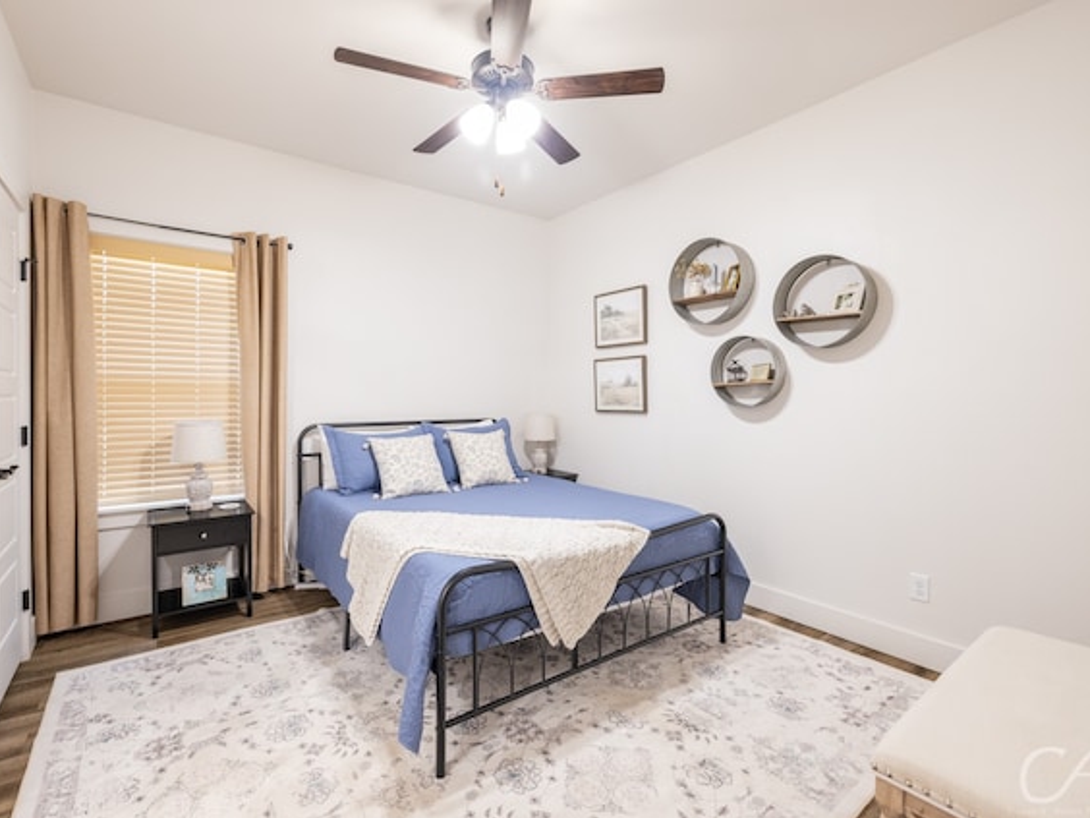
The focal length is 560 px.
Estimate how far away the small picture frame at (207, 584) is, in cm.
319.7
